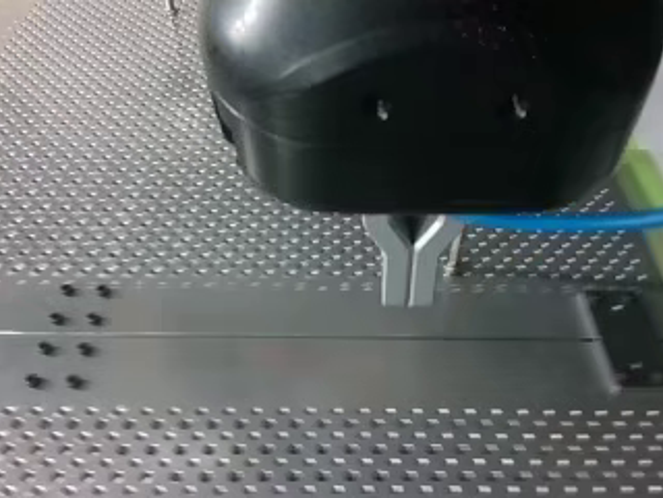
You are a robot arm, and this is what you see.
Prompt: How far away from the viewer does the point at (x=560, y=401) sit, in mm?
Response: Maybe 475 mm.

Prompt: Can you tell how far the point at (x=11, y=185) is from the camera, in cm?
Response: 64.8 cm, roughly.

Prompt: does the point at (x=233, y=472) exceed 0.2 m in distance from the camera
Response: yep

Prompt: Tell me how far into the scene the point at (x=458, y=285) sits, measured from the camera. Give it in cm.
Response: Somewhere near 55.9 cm.

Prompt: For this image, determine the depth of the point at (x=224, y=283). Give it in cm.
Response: Maybe 55.9 cm.

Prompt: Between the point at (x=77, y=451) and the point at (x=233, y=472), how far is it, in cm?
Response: ~11.1 cm

